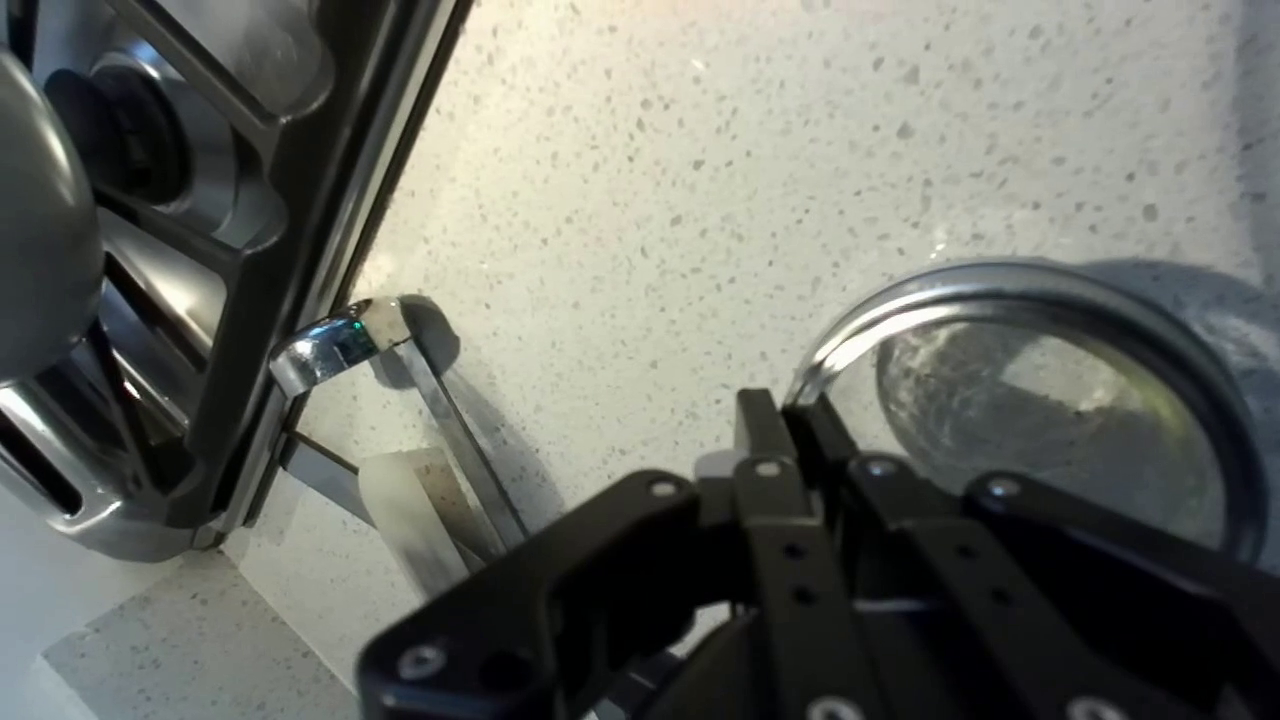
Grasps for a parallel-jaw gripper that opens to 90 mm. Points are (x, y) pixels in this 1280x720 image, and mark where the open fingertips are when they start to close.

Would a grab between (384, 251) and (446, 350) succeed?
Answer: No

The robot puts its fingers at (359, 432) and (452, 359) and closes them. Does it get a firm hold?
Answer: No

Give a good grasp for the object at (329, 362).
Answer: [[331, 287], [387, 381]]

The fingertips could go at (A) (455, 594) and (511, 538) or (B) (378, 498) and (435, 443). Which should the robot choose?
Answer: B

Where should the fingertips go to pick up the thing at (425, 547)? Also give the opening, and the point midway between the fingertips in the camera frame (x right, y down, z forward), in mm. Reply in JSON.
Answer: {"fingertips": [[386, 425], [471, 577]], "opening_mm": 84, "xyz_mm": [-102, 66, 348]}

